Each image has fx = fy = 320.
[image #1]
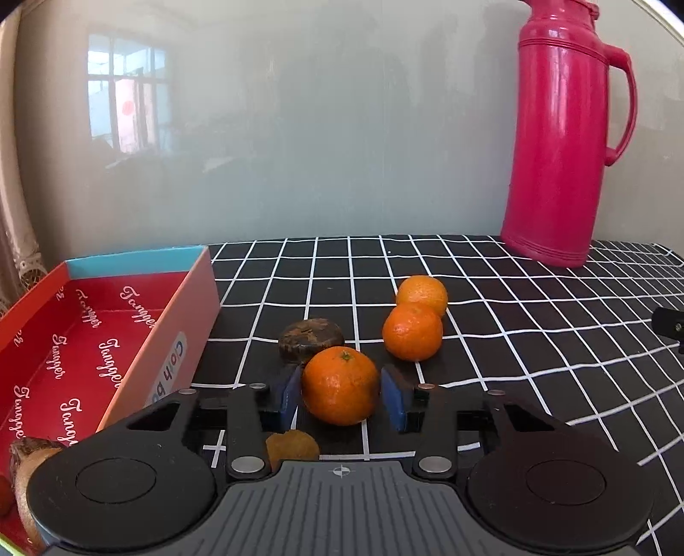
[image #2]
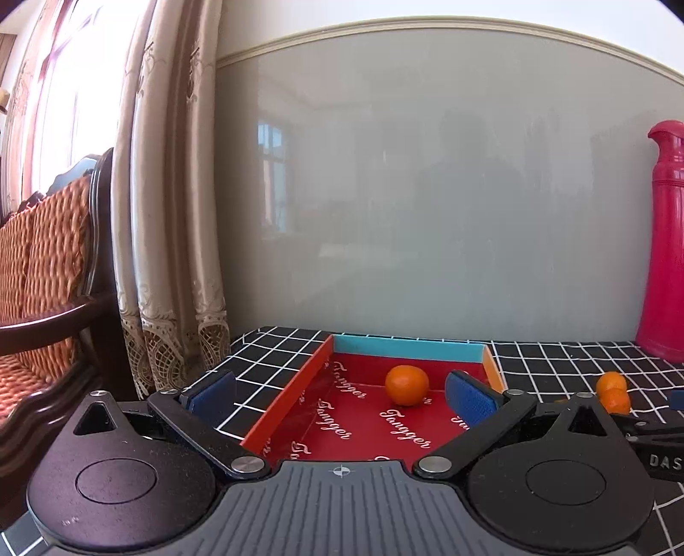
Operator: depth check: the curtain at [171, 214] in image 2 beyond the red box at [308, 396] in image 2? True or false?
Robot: True
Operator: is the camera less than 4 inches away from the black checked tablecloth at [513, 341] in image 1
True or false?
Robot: False
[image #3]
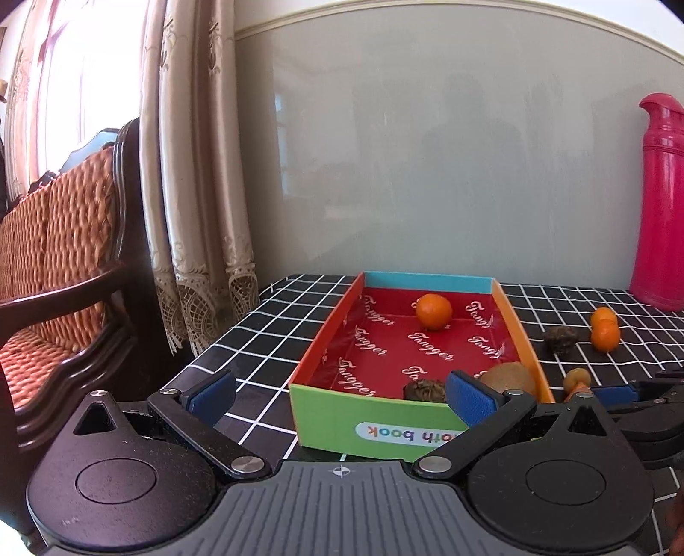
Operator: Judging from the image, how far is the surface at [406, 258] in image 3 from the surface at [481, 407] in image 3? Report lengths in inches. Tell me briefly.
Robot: That's roughly 19.8 inches.
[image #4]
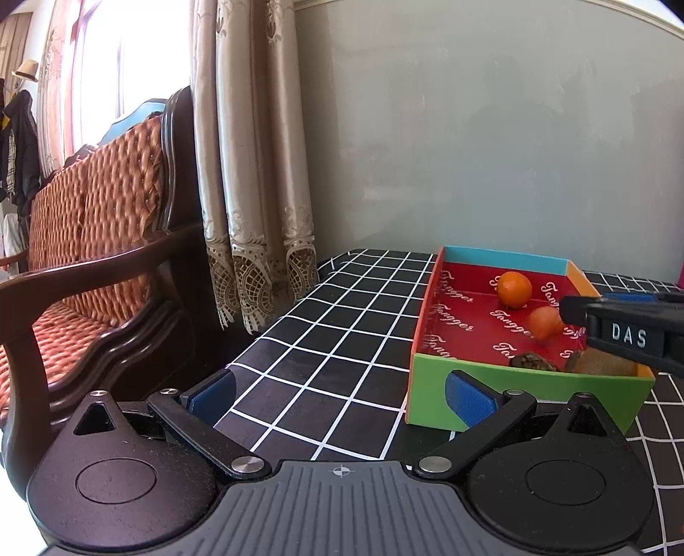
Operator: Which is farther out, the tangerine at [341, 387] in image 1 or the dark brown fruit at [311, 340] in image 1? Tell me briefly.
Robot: My answer is the dark brown fruit.
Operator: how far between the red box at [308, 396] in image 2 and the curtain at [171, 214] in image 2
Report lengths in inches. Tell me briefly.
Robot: ~16.3 inches
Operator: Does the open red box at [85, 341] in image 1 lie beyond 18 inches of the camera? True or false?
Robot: False
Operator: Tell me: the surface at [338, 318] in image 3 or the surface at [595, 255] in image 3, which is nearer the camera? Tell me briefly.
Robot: The surface at [338, 318] in image 3 is nearer the lens.
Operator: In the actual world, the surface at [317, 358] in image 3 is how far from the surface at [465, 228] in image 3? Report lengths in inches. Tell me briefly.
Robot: Around 16.3 inches, point to point.
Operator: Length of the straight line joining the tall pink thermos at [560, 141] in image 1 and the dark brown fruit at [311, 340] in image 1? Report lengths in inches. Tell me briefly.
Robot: approx 13.9 inches
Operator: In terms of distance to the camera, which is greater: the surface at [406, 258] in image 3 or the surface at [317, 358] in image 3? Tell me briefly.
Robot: Looks like the surface at [406, 258] in image 3.
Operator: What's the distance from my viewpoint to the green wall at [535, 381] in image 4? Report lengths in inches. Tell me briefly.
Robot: Around 5.9 inches.
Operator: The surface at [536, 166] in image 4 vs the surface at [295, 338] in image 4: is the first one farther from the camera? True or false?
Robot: True
